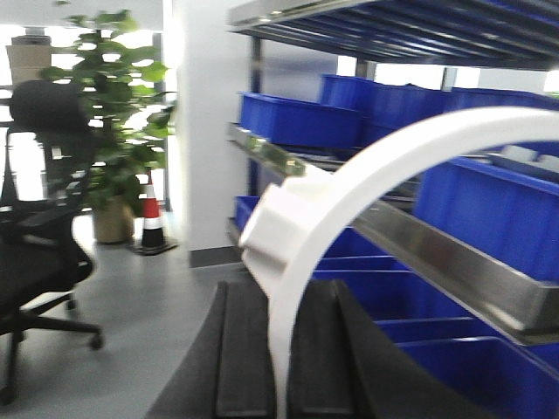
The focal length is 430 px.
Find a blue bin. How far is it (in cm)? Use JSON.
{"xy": [487, 205], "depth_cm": 76.8}
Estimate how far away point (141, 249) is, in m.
3.052
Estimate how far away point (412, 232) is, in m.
0.864
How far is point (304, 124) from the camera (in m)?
1.505
